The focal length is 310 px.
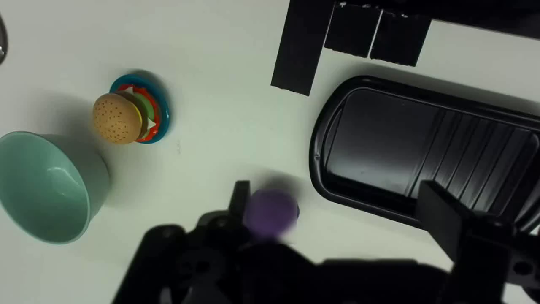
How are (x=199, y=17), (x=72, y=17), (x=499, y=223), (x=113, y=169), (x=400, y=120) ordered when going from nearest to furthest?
(x=499, y=223) < (x=400, y=120) < (x=199, y=17) < (x=72, y=17) < (x=113, y=169)

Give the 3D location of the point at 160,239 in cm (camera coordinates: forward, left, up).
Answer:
(10.3, 3.7, -2.9)

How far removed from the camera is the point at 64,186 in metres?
0.49

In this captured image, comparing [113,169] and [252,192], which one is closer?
[252,192]

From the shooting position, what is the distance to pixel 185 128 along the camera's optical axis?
0.43 metres

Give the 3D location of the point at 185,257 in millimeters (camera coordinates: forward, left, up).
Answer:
(108, 30, -36)

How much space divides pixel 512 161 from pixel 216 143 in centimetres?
35.5

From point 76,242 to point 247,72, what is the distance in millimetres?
457

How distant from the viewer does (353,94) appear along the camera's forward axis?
361mm

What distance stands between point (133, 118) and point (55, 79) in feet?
0.61

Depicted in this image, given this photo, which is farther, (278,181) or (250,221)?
(278,181)

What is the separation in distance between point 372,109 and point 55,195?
49.5cm

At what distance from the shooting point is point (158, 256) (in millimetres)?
96

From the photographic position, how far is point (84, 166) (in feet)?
1.36

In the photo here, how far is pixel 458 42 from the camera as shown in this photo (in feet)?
1.06

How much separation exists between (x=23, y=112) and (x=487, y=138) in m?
0.66

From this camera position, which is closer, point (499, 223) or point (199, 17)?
point (499, 223)

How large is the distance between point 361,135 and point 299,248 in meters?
0.19

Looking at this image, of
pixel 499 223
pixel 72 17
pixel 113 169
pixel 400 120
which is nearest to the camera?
pixel 499 223

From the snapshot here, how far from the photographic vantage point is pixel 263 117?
401mm

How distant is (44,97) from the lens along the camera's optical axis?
0.48m

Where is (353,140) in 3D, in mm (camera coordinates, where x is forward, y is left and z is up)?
(378, -100, 16)

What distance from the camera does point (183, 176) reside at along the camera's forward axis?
461 millimetres
